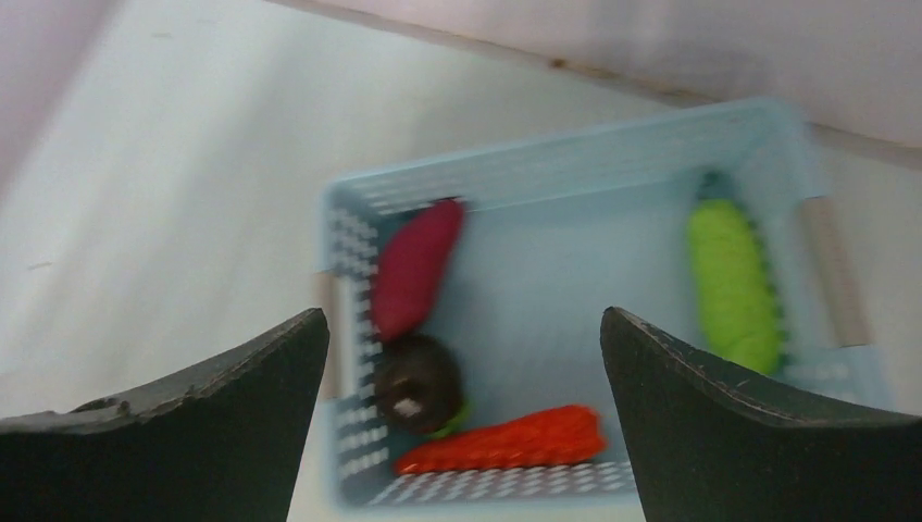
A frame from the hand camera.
The dark red food at <419, 266> — depth? Tell me briefly.
12.8 in from the camera.

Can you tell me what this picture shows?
Two dark gripper fingers reach over a light-blue basket holding what look like toy vegetables in dark red, dark brown, orange-red and bright green.

How wide should I open the fingers to get around the dark red food at <419, 266>? Tell me briefly.
I'd estimate 1.9 in.

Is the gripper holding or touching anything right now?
No, its jaws are open and nothing is held between them.

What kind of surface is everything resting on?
A plain, whitish flat surface.

